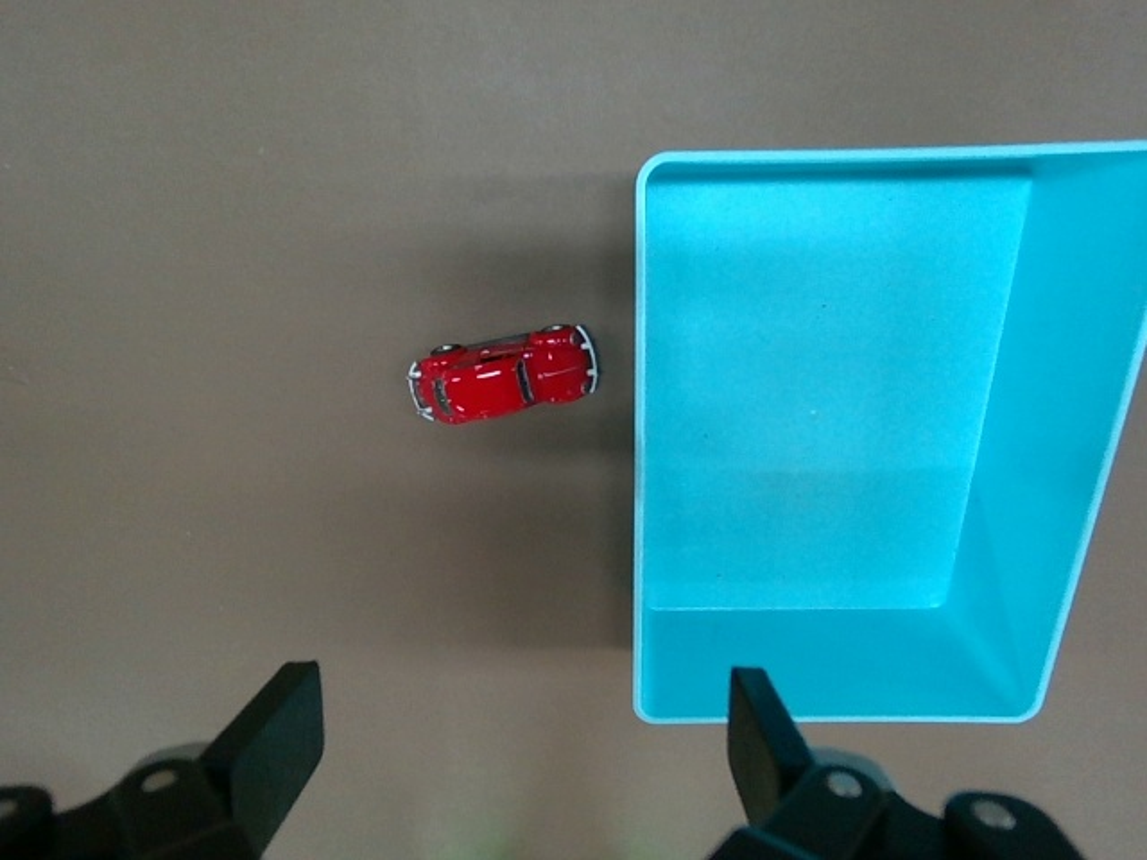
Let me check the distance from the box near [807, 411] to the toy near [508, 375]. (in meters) 0.193 m
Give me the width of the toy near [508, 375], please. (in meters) 0.045 m
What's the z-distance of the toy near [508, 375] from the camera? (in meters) 0.404 m
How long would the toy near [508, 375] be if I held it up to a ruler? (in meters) 0.116 m
